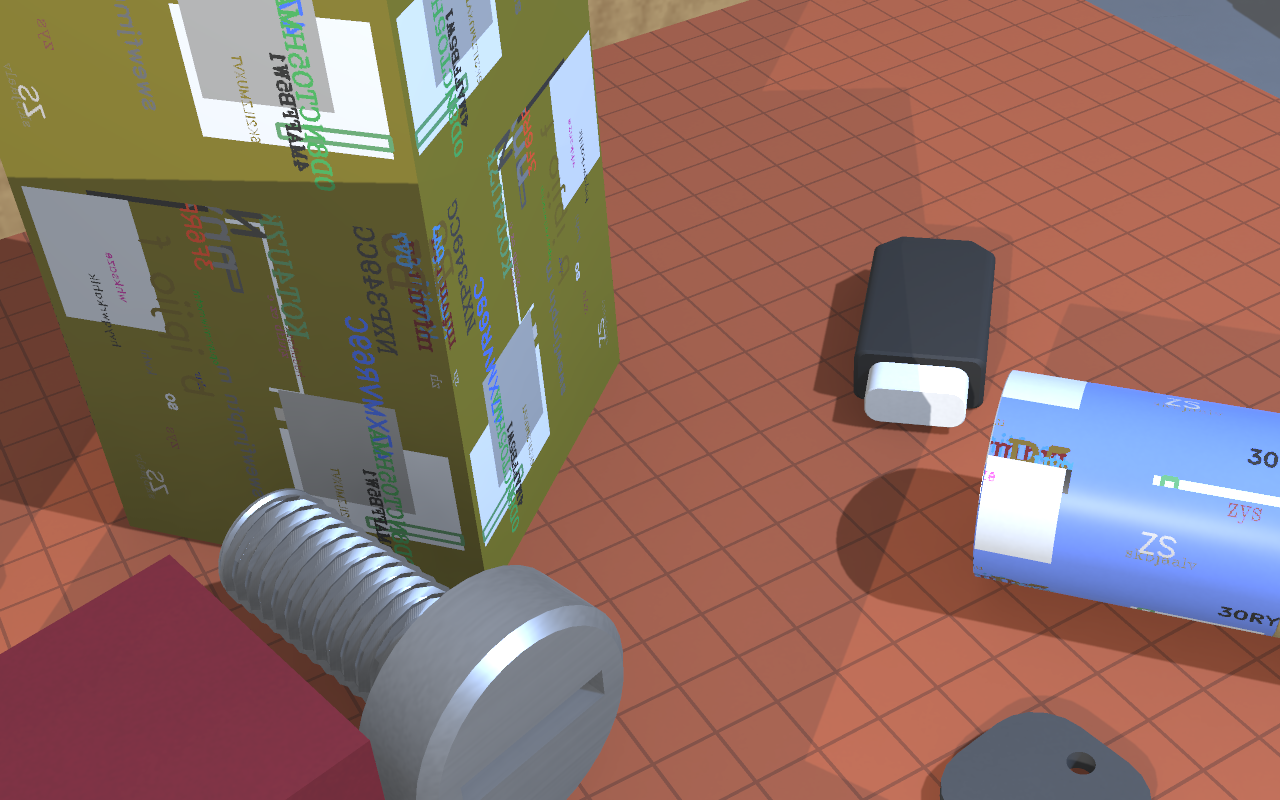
[request] Looking at this photo, what's the depth of the bolt at (458, 674)?
A) 8.1 inches
B) 12.7 inches
C) 31.6 inches
D) 20.0 inches
[reply] A) 8.1 inches
[request] Give me the range from the camera to the plug at (925, 331).
A) 21.3 inches
B) 11.6 inches
[reply] B) 11.6 inches
[request] I'd like to know the distance between the bolt at (458, 674) and the spot at (138, 507).
A) 1.1 inches
B) 3.9 inches
C) 2.1 inches
[reply] B) 3.9 inches
[request] The spot at (66, 280) and the plug at (925, 331): distance?
A) 1.5 inches
B) 2.9 inches
C) 0.7 inches
D) 5.8 inches
[reply] D) 5.8 inches
[request] Pick the nearer of the spot at (66, 280) and the spot at (918, 141).
A) the spot at (66, 280)
B) the spot at (918, 141)
[reply] A) the spot at (66, 280)
